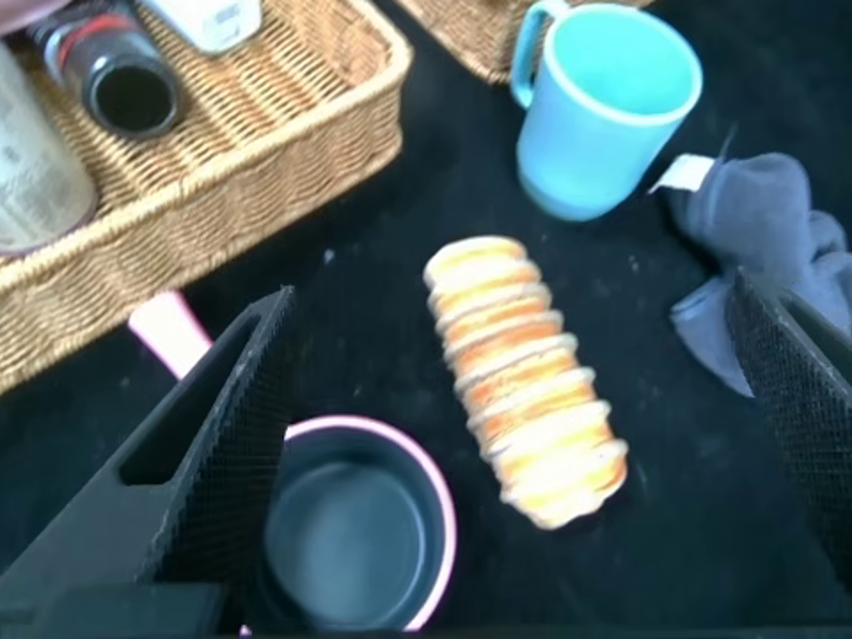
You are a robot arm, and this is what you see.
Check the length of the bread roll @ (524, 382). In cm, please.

14.2 centimeters

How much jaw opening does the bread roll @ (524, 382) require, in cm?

5.9 centimeters

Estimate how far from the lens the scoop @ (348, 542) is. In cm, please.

25.2 centimeters

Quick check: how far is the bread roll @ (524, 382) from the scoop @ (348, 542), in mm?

105 millimeters

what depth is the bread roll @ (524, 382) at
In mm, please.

262 millimeters

